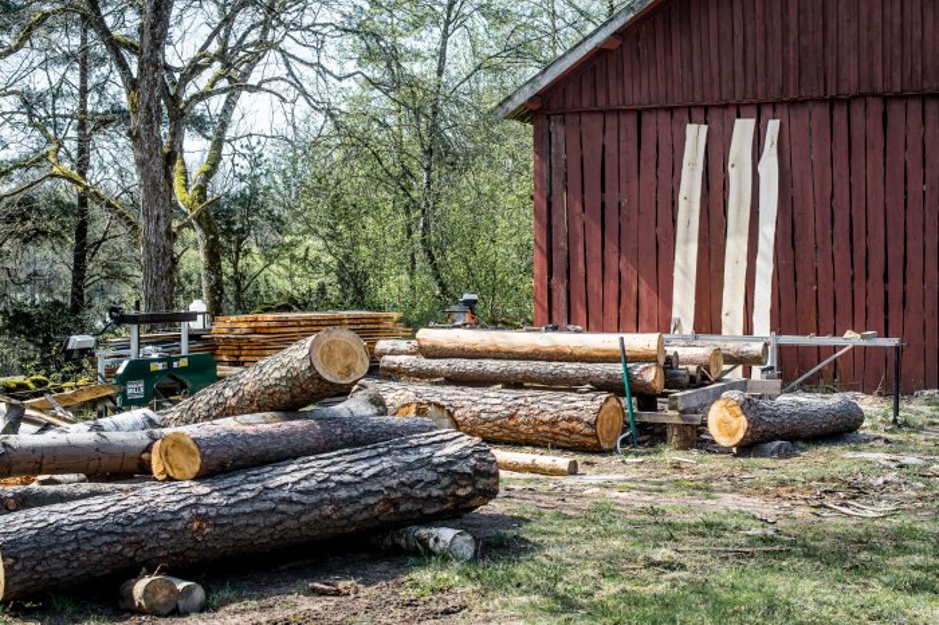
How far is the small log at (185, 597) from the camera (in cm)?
563.7
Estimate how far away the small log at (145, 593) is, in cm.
556.2
